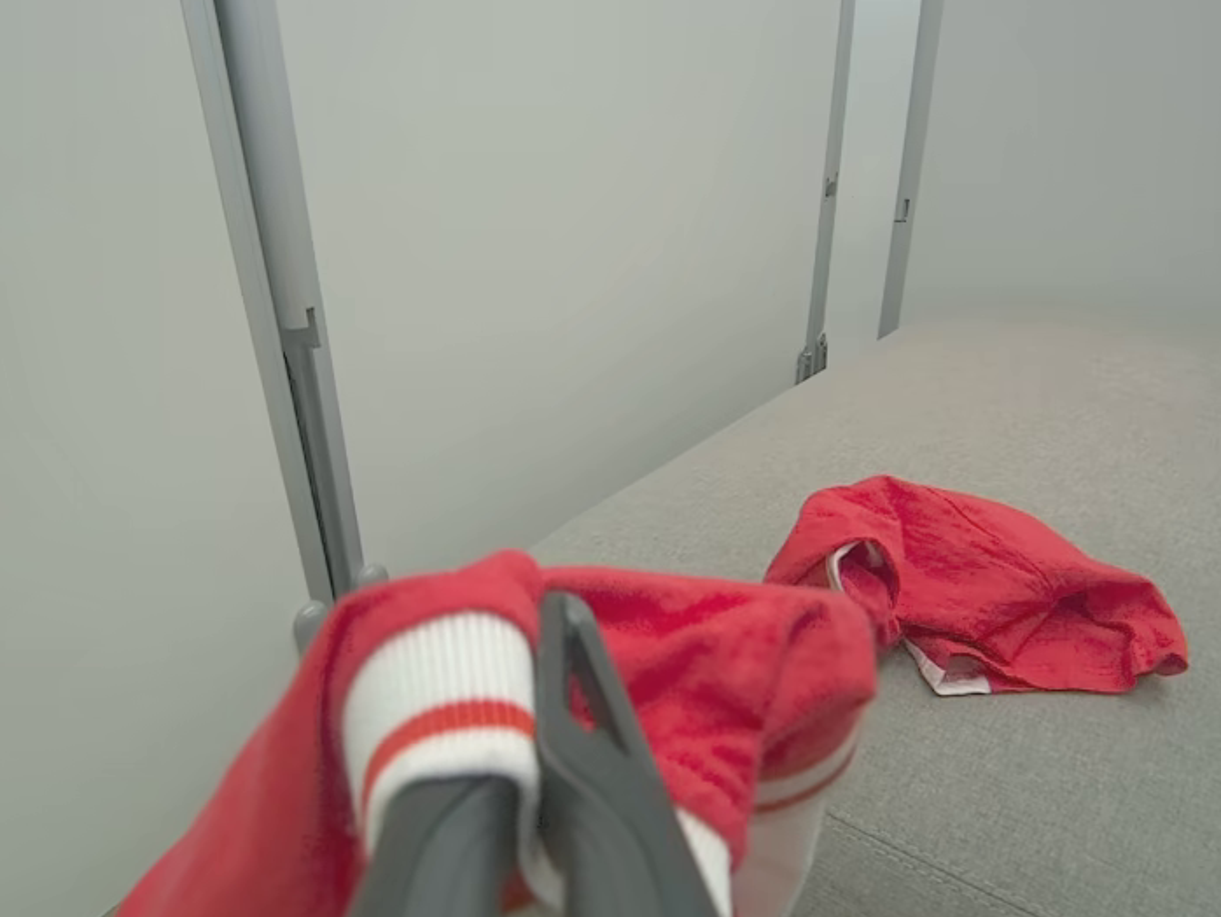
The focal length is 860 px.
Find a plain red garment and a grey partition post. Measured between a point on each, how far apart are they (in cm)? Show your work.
Plain red garment: at (1020, 618), depth ≈ 46.5 cm
Grey partition post: at (896, 268), depth ≈ 136.4 cm
Gap across the image ≈ 58.5 cm
Depth gap = 136.4 - 46.5 = 89.9 cm
Distance = √(gap across the image² + depth gap²) = √(58.5² + 89.9²) = 107.3 cm
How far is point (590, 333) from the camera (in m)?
1.033
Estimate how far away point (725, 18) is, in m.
1.052
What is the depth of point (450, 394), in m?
0.879
